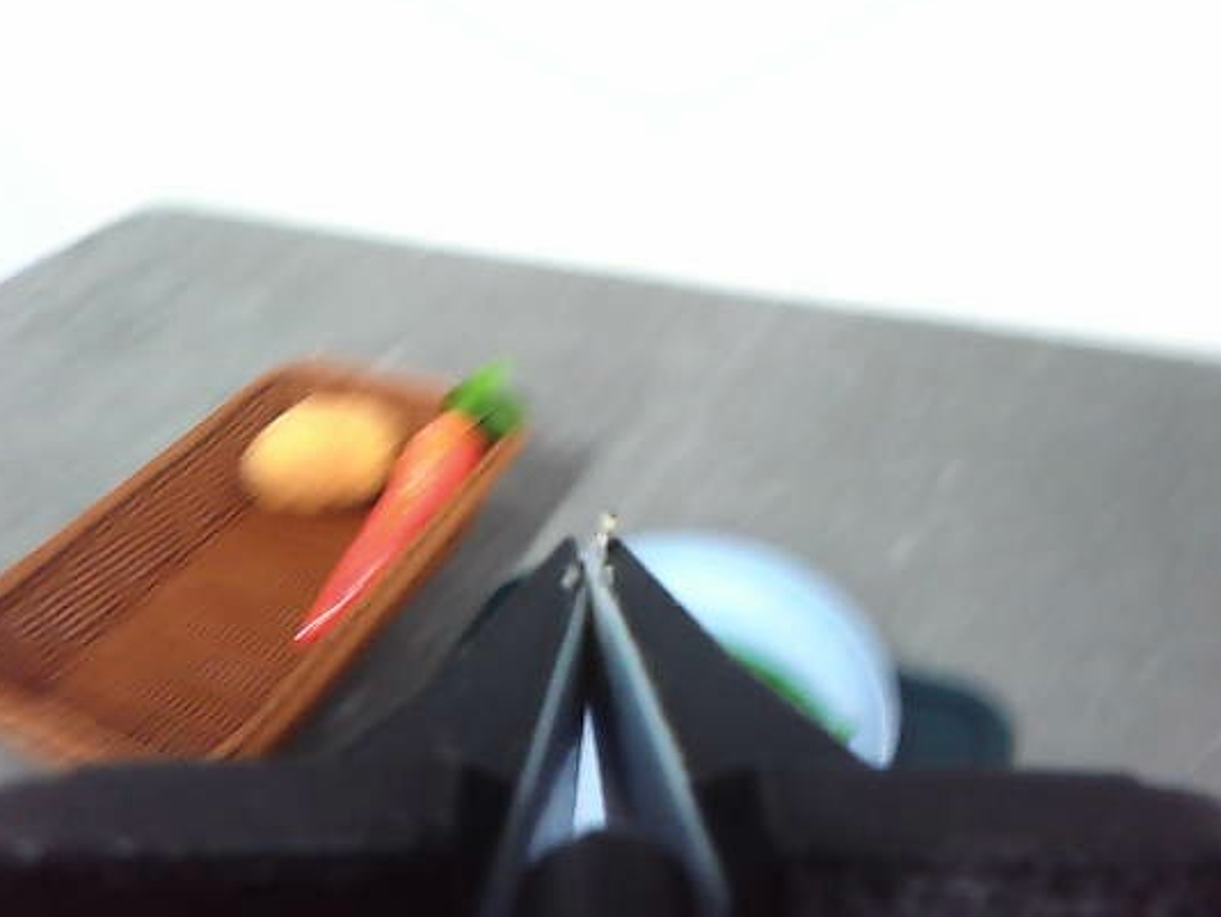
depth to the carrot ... 563 mm
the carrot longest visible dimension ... 154 mm
